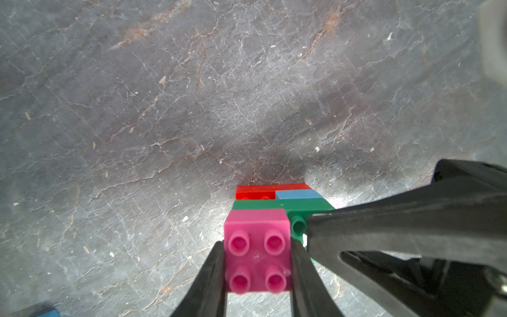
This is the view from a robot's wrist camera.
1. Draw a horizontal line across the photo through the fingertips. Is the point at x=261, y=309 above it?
no
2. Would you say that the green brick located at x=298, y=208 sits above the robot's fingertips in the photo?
yes
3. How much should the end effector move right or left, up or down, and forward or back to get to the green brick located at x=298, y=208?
1.0 inches right, 0.5 inches up, 0.7 inches forward
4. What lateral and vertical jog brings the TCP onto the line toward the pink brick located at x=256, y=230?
0.0 inches right, 0.9 inches up
